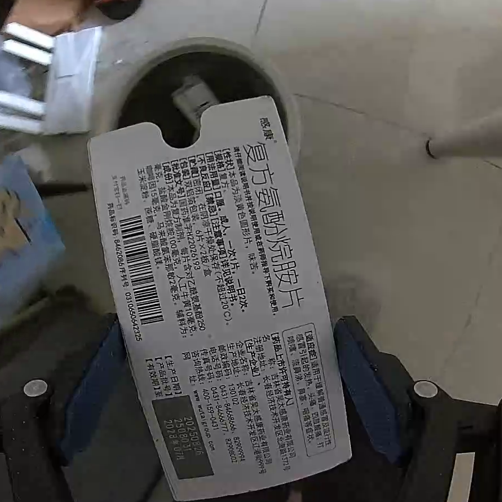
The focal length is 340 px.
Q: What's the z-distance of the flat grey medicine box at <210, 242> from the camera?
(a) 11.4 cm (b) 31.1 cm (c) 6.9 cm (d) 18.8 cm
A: a
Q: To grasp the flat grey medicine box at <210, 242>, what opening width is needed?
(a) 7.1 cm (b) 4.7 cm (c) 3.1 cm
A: a
